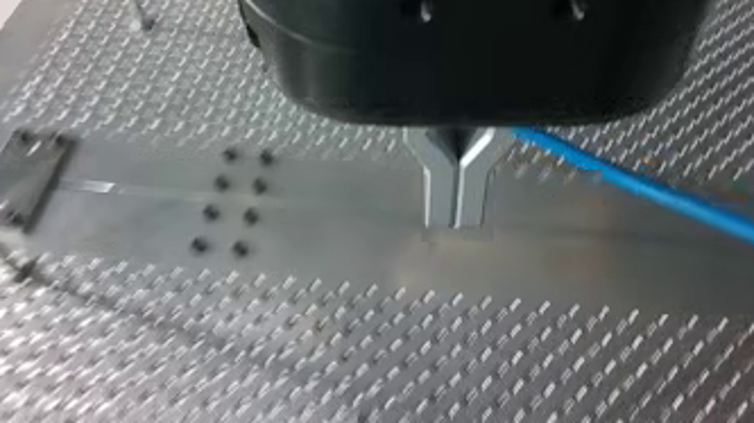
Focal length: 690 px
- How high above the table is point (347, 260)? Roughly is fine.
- 0mm.
